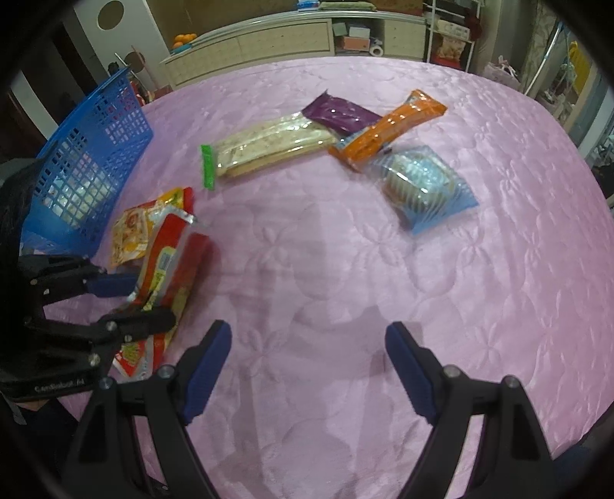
[request] Depth comparison between point <286, 438> and point <423, 79>: which is farther? Reply in plain English.
[reply] Point <423, 79>, it's more distant.
[request] Which has the lower depth value, point <445, 230> or point <351, 123>? Reply in plain English.
[reply] Point <445, 230> is nearer the lens.
[request] Give the depth of point <357, 263> relative to the camera. Measure in centimetres. Reply in plain English.
[reply] Roughly 13.9 centimeters from the viewpoint.
[request] Is point <445, 98> set back farther from the camera than point <244, 346>? True or false?
[reply] true
[request] How far apart are point <244, 346> and point <286, 438> in real space, point to point? Measure in centimetres. Reply in plain English.
[reply] Straight line: 6.0 centimeters.
